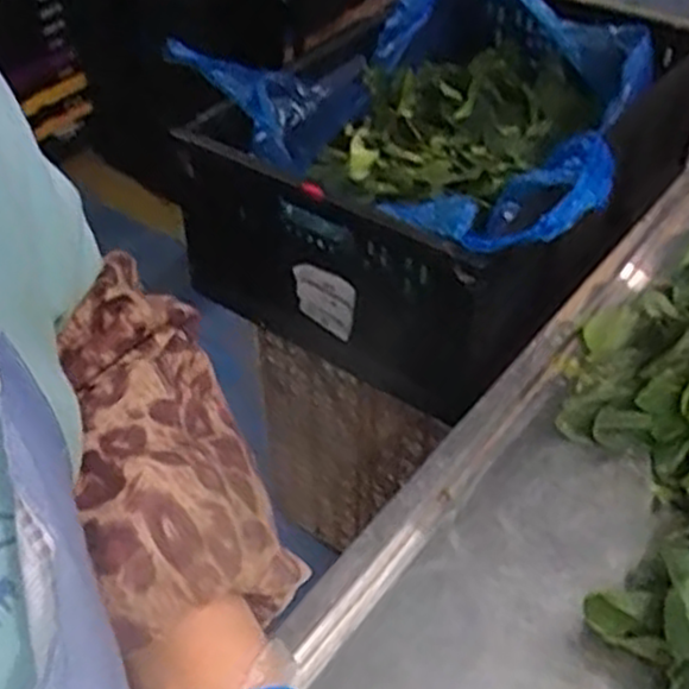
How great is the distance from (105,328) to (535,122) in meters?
0.868

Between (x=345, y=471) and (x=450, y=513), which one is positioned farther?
(x=345, y=471)

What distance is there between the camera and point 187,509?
1.132 ft

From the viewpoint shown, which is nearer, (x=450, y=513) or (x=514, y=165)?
(x=450, y=513)

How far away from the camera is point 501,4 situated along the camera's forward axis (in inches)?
46.39

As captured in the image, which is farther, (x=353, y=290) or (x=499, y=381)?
(x=353, y=290)

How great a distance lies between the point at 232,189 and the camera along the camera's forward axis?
38.88 inches

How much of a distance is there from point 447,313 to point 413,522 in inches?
12.65

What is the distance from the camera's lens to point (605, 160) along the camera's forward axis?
79.3 centimetres

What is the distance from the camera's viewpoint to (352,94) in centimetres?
109.5

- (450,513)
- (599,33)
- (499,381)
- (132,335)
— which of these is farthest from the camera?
(599,33)

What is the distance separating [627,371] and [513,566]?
149 mm

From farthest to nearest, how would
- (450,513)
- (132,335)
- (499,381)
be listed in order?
(499,381)
(450,513)
(132,335)

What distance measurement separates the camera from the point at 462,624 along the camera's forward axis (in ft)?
1.661

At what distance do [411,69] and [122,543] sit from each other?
3.170 feet

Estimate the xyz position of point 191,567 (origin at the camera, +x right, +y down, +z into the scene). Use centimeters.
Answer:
(-5.8, 8.4, 33.0)

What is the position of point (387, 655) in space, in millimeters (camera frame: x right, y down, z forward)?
(25, 178, 496)

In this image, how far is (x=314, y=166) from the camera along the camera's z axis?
1.025 meters

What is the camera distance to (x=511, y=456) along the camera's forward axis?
0.595 metres

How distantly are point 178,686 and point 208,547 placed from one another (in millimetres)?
54

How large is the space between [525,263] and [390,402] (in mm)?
415

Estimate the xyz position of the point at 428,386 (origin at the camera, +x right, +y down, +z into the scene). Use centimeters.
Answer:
(8.6, 4.4, 91.5)

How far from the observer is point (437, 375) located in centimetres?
89.3
